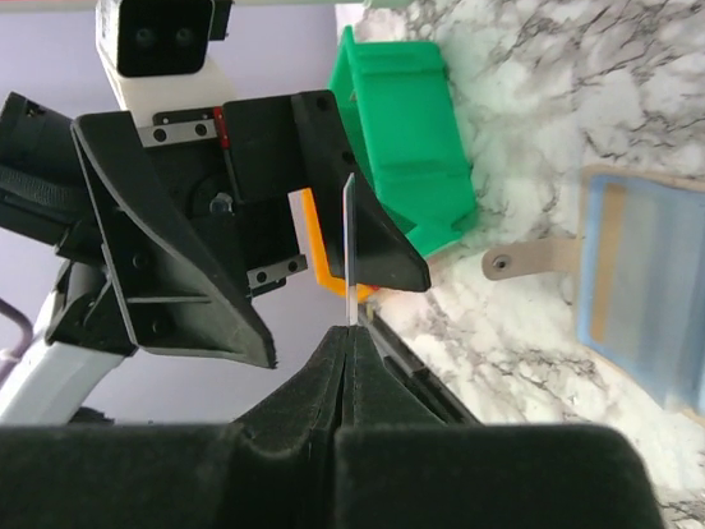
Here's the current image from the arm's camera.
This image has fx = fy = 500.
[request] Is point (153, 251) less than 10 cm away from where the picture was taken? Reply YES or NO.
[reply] NO.
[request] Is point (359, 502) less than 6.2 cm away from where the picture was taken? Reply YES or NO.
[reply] YES.
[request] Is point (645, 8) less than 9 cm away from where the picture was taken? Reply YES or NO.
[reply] NO.
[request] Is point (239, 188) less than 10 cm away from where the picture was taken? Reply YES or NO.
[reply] NO.
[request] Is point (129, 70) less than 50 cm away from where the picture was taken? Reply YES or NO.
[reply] YES.
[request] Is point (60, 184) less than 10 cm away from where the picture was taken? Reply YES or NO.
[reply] NO.
